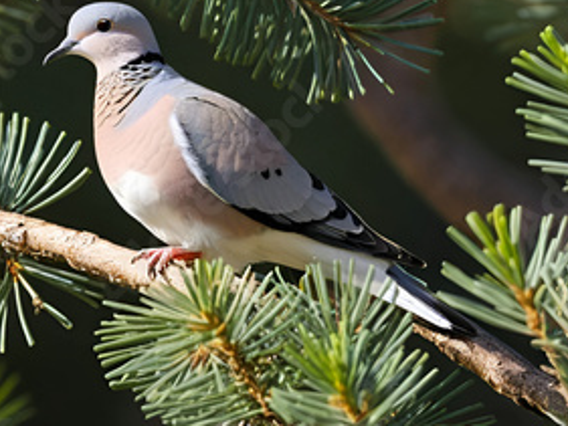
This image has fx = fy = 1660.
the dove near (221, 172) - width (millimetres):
106
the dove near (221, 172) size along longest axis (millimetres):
290
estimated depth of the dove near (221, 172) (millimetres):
944
